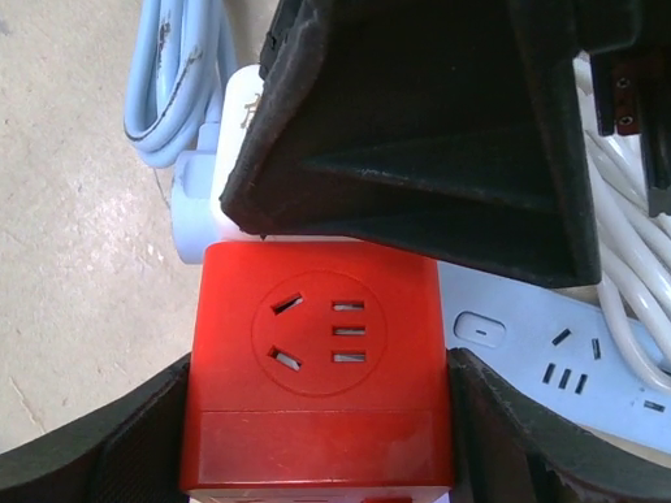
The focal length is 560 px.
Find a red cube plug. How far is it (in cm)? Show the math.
Pixel: (317, 403)
Edge pixels: (189, 377), (446, 377)
Size in the image = 446 - 189 = 257 px
Actual size ~ 5.7 cm
Depth = focal length * actual size / size in the image = 560 * 5.7 / 257 = 12.4 cm
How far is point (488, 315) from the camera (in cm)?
20.6
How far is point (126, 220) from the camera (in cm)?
23.2
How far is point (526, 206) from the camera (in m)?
0.084
